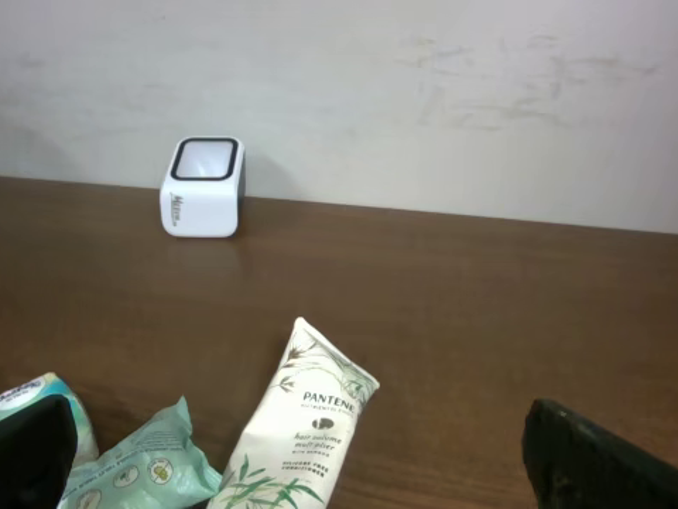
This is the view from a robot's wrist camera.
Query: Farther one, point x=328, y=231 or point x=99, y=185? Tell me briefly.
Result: Point x=99, y=185, it's more distant.
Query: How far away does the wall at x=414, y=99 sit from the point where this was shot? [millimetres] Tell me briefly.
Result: It's 567 mm away.
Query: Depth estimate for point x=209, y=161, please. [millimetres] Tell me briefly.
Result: Roughly 548 mm.
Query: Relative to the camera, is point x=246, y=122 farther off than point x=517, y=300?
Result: yes
